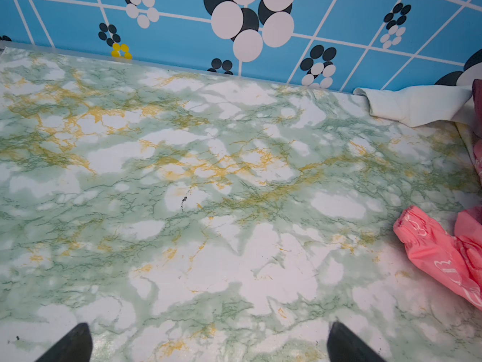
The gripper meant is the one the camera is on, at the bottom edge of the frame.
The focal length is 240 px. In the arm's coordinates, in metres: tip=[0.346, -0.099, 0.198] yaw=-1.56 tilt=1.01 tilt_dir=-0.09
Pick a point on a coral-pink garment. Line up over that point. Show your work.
Coral-pink garment: pixel (464, 265)
Going straight down, the gripper lands at: (177, 345)
Offset right in the picture ≈ 0.389 m
Offset up in the picture ≈ 0.086 m
Picture right, in the arm's axes = (cos(yaw), sin(yaw)) = (cos(-1.56), sin(-1.56)) = (0.011, -1.000)
Picture up, in the arm's axes = (-sin(yaw), cos(yaw)) = (1.000, 0.011)
Move = offset right × picture right + offset up × picture up = 0.389 × (0.011, -1.000) + 0.086 × (1.000, 0.011) = (0.090, -0.388) m
Target = tip + move = (0.346, -0.099) + (0.090, -0.388) = (0.436, -0.487) m
Distance to move = √(0.090² + (-0.388)²) = 0.398 m
Already lined up (within 0.02 m)? 0.398 ≥ 0.02, so no
